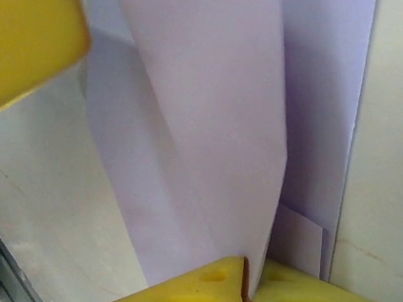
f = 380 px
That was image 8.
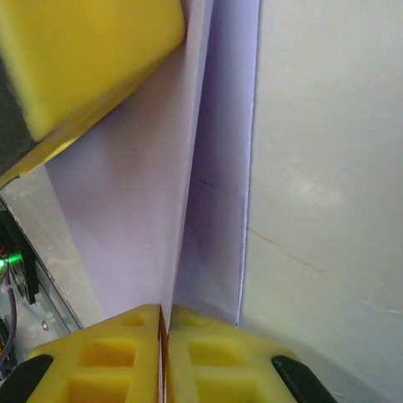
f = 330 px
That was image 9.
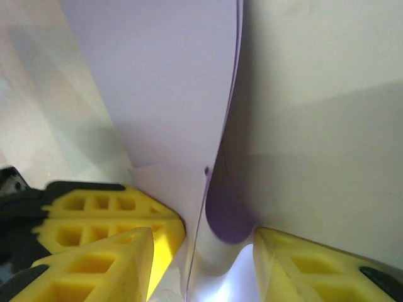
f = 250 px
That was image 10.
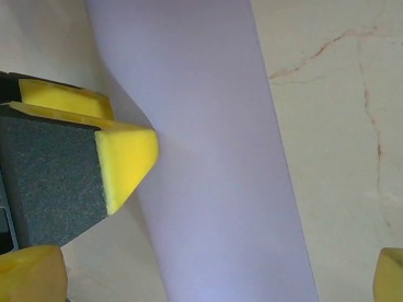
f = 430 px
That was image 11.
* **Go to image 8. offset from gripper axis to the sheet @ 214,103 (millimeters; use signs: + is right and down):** -8, -40
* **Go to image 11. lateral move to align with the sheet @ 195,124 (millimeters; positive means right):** -11
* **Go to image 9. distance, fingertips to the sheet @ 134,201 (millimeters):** 46
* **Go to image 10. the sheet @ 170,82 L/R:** left
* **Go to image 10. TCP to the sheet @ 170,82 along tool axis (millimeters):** 28
